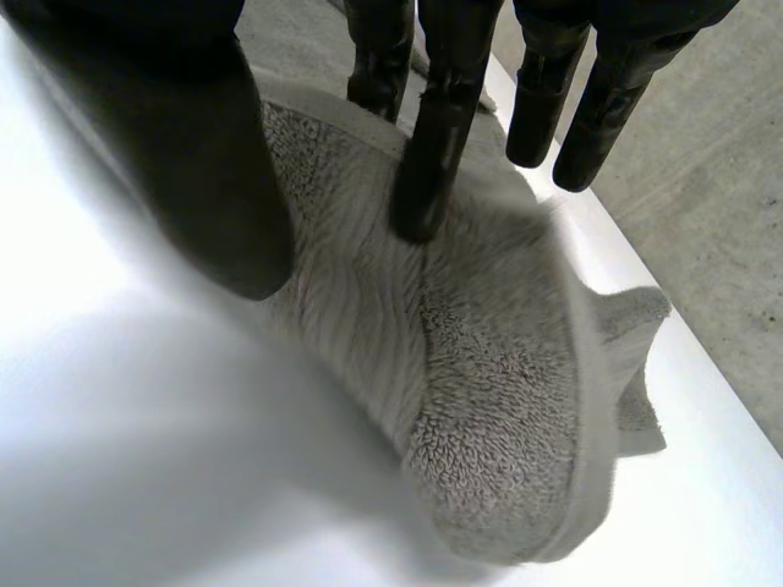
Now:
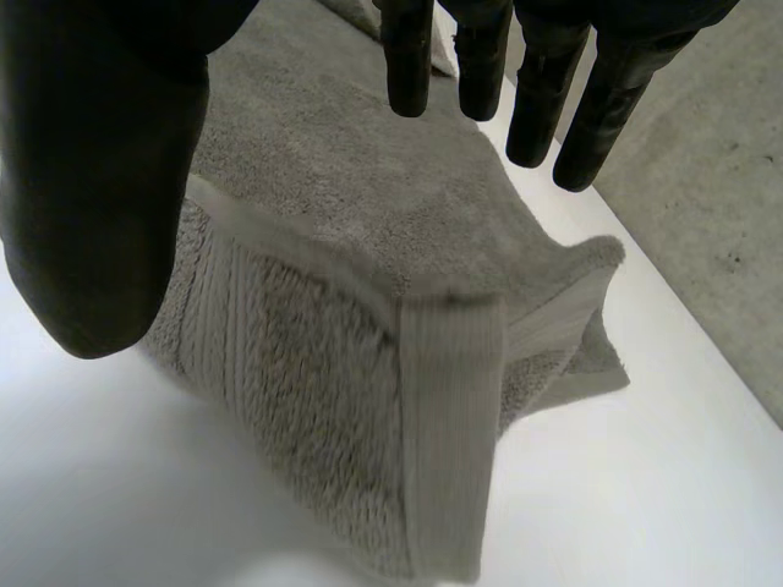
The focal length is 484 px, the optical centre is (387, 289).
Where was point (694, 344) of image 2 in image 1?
[723, 404]
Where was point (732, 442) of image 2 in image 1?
[766, 514]
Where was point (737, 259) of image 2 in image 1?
[771, 318]
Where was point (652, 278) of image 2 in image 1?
[681, 331]
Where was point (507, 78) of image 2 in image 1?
hidden
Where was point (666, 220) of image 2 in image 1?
[696, 272]
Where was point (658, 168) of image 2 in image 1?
[691, 218]
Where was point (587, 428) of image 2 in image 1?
[616, 490]
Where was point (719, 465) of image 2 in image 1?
[754, 540]
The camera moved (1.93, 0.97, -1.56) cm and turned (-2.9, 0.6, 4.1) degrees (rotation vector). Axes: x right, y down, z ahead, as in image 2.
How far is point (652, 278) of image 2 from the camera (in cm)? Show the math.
Same point in image 1: (681, 331)
Lens distortion: small
Without the rotation = (681, 331) rotated by (2.9, -0.6, -4.1) degrees = (675, 285)
Parallax in x = 675 − 652 = 23 px
Pixels from centre = 675 − 387 = 288 px
Depth = (focal length × move right − pixels from centre × move ahead) ÷ parallax = (484 × 1.93 − 288 × (-1.56)) ÷ 23 = (934.12 − (-449.28)) ÷ 23 = 1383.4 ÷ 23 = 60.1 cm
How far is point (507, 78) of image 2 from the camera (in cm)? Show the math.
Same point in image 1: hidden, so can't triangulate
Depth by eye ≈ 76.0 cm
